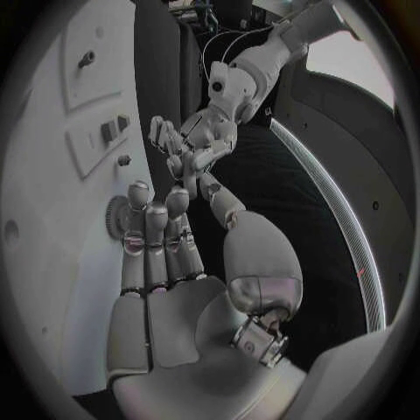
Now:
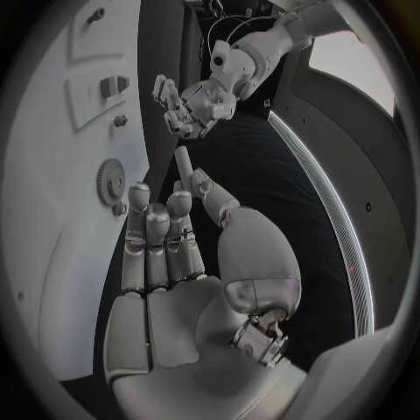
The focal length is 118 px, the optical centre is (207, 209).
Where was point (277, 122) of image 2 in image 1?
[279, 129]
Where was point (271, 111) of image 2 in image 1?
[273, 119]
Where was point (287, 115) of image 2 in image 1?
[289, 122]
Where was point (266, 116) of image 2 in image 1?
[268, 125]
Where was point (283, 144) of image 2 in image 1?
[286, 151]
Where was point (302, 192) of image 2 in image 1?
[309, 199]
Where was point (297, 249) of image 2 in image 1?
[306, 258]
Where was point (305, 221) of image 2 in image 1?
[314, 228]
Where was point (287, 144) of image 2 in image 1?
[291, 151]
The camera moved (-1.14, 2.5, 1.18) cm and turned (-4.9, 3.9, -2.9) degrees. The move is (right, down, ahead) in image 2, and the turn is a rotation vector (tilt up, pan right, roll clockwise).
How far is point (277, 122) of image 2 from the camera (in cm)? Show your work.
Same point in image 1: (279, 129)
Lens distortion: too large to triangulate
Depth by eye ≈ 187.4 cm
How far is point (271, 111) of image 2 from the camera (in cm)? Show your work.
Same point in image 1: (273, 119)
Lens distortion: too large to triangulate
Depth by eye ≈ 197.9 cm
